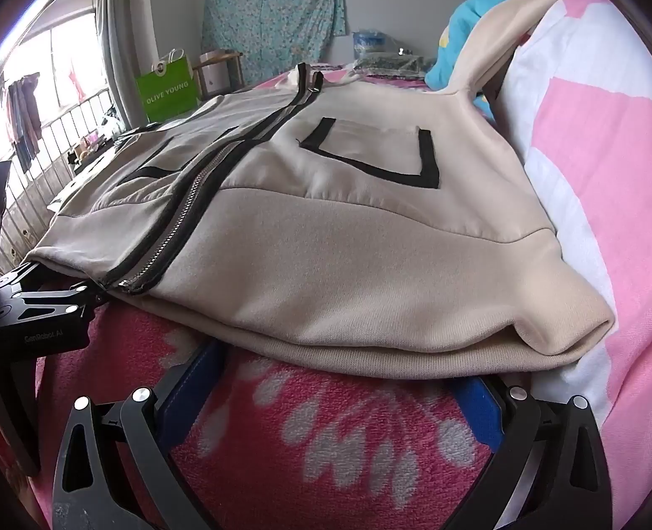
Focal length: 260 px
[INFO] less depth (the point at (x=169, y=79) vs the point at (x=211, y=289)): the point at (x=211, y=289)
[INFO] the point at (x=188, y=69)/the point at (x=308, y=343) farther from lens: the point at (x=188, y=69)
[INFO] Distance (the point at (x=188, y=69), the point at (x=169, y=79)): 8cm
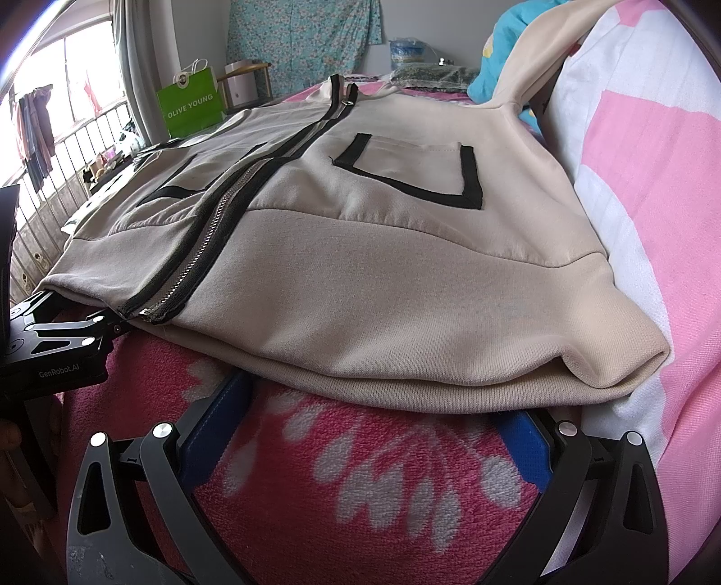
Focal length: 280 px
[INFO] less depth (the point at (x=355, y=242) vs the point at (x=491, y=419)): the point at (x=491, y=419)
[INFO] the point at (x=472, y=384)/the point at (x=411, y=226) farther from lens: the point at (x=411, y=226)
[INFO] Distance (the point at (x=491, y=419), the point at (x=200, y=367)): 11cm
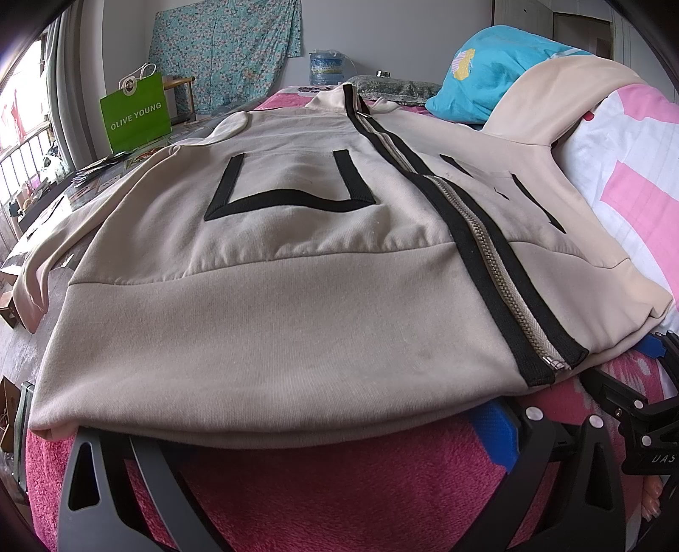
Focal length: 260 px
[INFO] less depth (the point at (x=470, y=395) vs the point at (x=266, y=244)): the point at (x=470, y=395)
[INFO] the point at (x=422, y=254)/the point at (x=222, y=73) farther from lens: the point at (x=222, y=73)
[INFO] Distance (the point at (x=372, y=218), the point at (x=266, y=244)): 5cm
